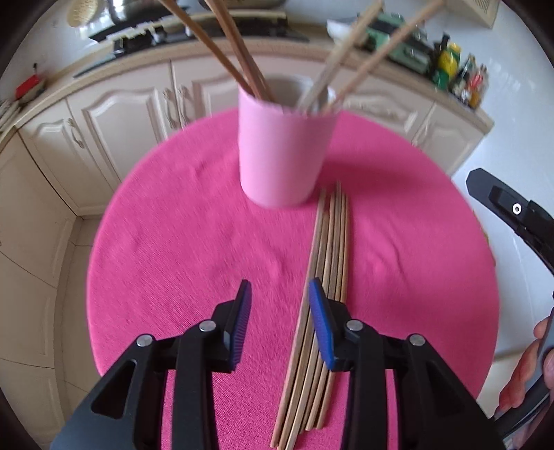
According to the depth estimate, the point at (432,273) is 19.6 cm from the camera.
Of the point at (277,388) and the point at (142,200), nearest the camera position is the point at (277,388).
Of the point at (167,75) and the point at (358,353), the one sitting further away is the point at (167,75).
